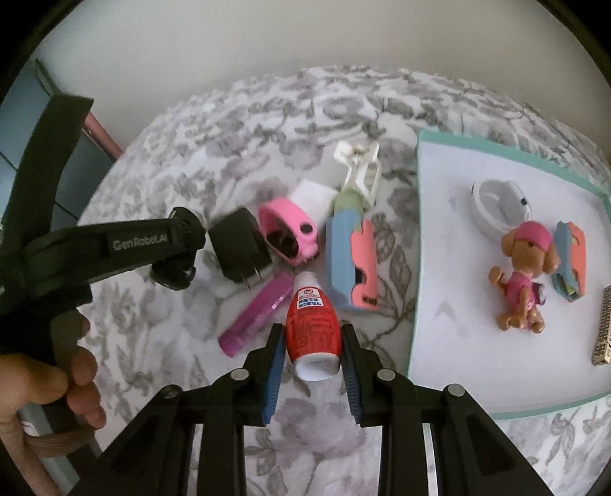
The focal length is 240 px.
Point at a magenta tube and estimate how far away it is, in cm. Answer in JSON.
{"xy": [256, 315], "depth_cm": 17.6}
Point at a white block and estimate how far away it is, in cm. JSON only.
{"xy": [313, 195], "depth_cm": 18.2}
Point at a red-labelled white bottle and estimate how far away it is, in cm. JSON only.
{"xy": [313, 332], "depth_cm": 10.5}
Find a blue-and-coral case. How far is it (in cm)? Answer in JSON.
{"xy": [351, 263], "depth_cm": 15.2}
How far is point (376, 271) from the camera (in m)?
0.175
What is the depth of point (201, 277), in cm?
21.6
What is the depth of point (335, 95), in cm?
28.9
